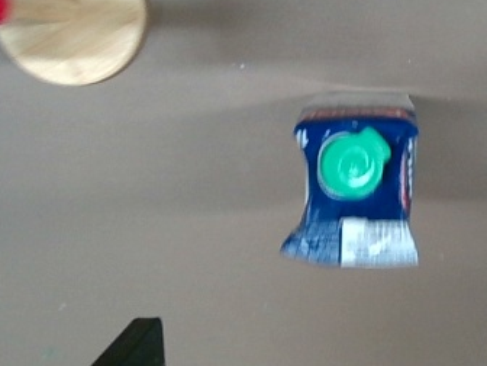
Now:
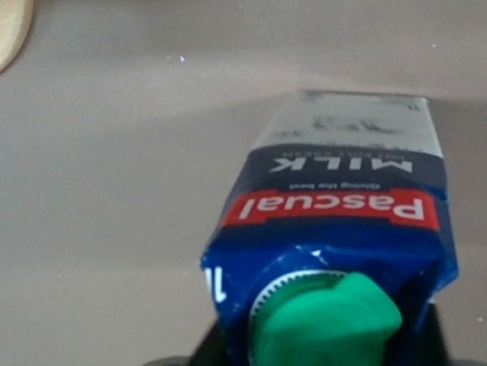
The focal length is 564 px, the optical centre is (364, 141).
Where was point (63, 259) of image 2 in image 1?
[145, 207]
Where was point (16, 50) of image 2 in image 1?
[131, 57]
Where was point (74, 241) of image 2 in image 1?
[155, 194]
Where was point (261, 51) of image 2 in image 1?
[295, 62]
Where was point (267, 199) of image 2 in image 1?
[315, 115]
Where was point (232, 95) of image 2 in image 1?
[274, 91]
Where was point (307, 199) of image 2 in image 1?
[336, 114]
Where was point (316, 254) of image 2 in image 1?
[343, 128]
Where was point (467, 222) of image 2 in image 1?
[431, 184]
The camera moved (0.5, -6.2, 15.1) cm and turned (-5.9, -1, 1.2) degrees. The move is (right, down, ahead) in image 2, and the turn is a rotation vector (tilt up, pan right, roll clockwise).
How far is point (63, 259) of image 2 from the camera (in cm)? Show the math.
Same point in image 1: (145, 207)
Lens distortion: small
Without the rotation = (145, 207) rotated by (5.9, 1, -1.2) degrees = (159, 153)
Shift in y = 153 − 259 = -106 px
Pixels from centre = 153 − 141 = 12 px
Depth = (focal length × move down − pixels from centre × move ahead) / shift = (564 × (-6.2) − 12 × 15.1) / (-106) = (-3496.8 − 181.2) / (-106) = -3678 / (-106) = 34.7 cm
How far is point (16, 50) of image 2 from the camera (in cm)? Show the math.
Same point in image 1: (131, 57)
Lens distortion: small
Without the rotation = (131, 57) rotated by (5.9, 1, -1.2) degrees = (135, 2)
Shift in x = 135 − 16 = 119 px
Pixels from centre = 135 − 364 = -229 px
Depth = (focal length × move right − pixels from centre × move ahead) / shift = (564 × 0.5 − (-229) × 15.1) / 119 = (282 − (-3457.9)) / 119 = 3739.9 / 119 = 31.4 cm
